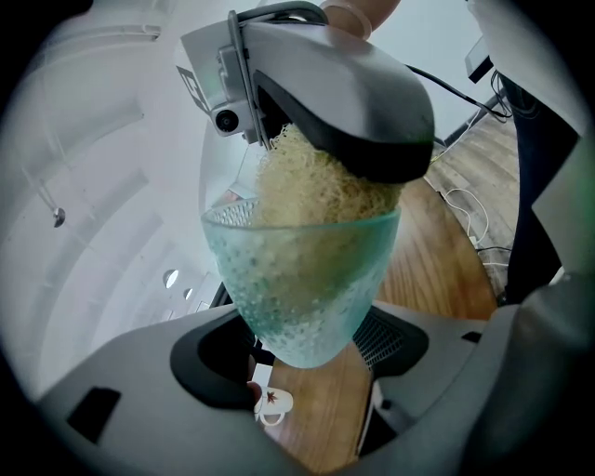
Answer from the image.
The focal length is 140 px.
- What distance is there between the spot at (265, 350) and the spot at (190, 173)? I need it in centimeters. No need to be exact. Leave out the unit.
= 247
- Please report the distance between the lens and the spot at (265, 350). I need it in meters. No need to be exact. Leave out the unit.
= 0.48
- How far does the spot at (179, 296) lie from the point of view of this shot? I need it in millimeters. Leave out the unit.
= 3802
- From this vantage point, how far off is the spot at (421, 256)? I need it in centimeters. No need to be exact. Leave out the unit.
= 22
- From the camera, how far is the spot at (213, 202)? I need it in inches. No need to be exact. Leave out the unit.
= 131
